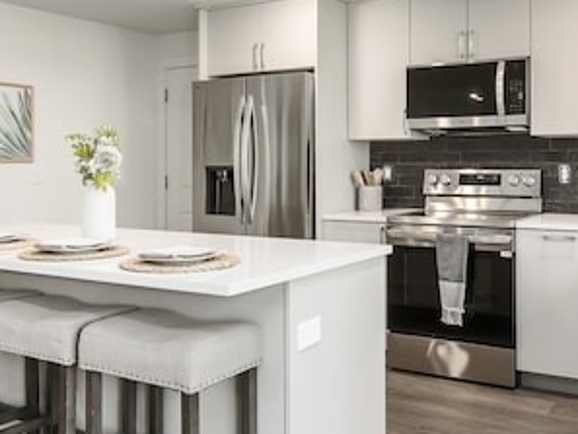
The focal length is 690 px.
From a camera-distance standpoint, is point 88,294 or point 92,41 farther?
point 92,41

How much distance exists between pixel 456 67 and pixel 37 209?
2.90 m

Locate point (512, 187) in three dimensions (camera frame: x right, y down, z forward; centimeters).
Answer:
(135, -18, 407)

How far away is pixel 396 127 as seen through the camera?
419 centimetres

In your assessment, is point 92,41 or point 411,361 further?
point 92,41

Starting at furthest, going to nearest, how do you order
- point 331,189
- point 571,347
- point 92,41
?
point 92,41
point 331,189
point 571,347

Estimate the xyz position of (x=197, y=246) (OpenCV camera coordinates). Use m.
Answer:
(-0.31, 0.10, 2.49)

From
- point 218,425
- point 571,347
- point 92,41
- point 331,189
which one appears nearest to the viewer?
point 218,425

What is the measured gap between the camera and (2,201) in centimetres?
463

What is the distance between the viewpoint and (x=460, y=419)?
319 centimetres

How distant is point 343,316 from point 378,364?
328 millimetres

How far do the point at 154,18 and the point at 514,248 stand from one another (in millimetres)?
3001

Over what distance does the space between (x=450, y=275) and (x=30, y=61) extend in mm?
3085

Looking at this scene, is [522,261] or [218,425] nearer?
[218,425]

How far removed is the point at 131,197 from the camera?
5436 mm

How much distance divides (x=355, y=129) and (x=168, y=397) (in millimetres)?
2462

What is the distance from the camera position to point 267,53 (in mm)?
4258

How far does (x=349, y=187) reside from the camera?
14.7 ft

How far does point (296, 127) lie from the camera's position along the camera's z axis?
411cm

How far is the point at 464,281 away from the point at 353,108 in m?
1.38

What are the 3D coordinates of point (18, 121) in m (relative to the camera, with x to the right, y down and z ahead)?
(-1.74, -0.63, 4.67)

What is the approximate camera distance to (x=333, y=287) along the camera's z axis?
7.42ft

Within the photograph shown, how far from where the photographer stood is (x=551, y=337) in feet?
11.3
